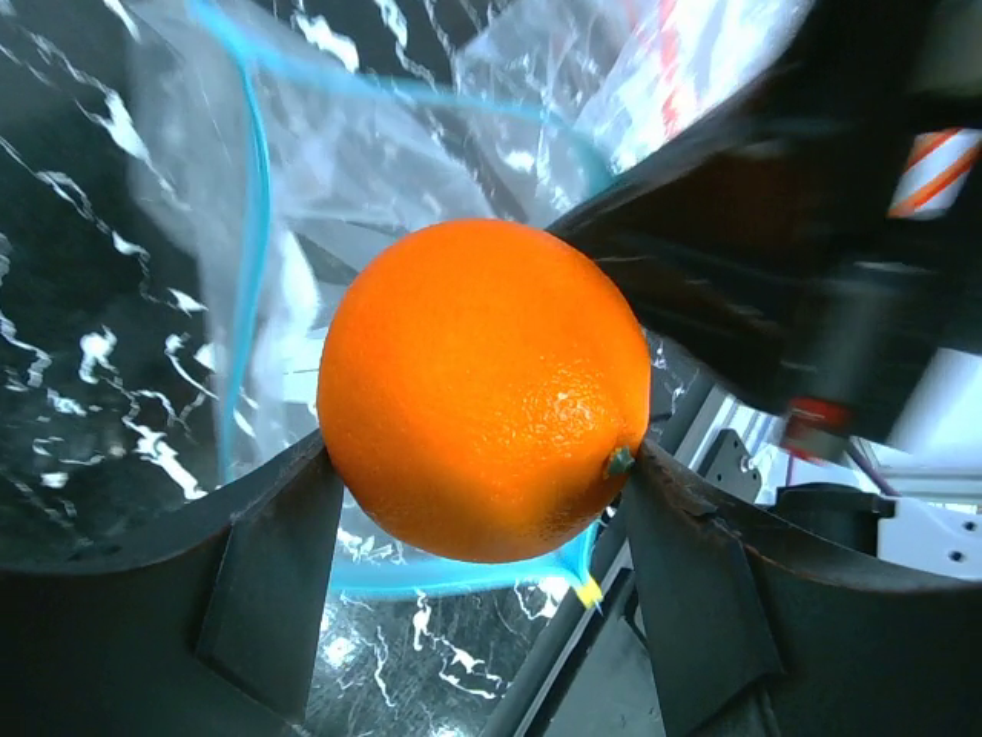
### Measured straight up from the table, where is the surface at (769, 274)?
9.3 inches

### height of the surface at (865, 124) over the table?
10.5 inches

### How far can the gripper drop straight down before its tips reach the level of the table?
7.0 inches

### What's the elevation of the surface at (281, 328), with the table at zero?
0.0 inches

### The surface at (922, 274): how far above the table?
10.6 inches

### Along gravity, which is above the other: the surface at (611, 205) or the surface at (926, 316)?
The surface at (926, 316)

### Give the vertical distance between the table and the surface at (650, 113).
1.0 inches

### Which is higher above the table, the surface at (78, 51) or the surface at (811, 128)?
The surface at (811, 128)

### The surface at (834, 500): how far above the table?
5.0 inches

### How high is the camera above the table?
11.7 inches

